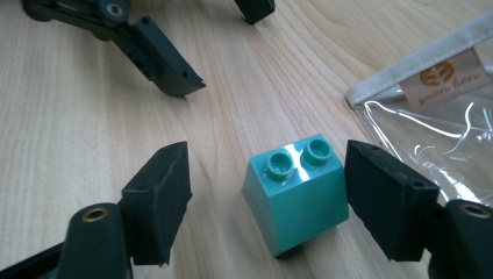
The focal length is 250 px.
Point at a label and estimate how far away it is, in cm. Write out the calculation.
Position in the image: (444, 79)
Endpoints: (437, 64), (453, 98)
Size in the image = √((453 − 437)² + (98 − 64)²) = 38 px
Real size ≈ 1.7 cm
Depth = focal length × real size / size in the image = 250 × 1.7 / 38 = 11.2 cm
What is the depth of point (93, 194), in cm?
10.6
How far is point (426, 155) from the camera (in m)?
0.133
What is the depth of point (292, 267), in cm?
9.8
